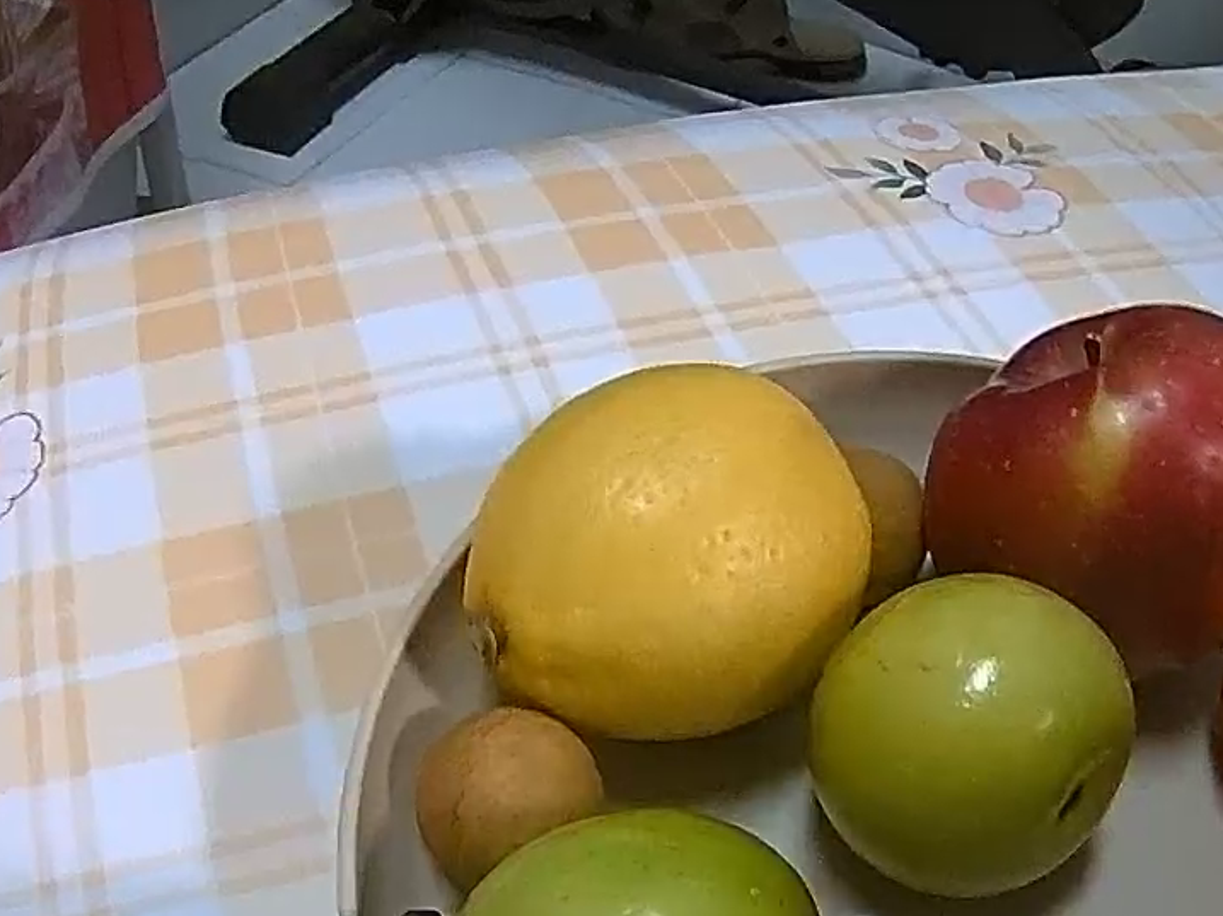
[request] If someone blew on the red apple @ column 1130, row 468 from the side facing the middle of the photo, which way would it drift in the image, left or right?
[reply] Right.
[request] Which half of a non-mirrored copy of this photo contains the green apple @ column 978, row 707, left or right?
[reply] Right.
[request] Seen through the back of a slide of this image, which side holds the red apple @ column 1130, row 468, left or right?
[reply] Left.
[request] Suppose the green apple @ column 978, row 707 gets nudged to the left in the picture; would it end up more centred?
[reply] Yes.
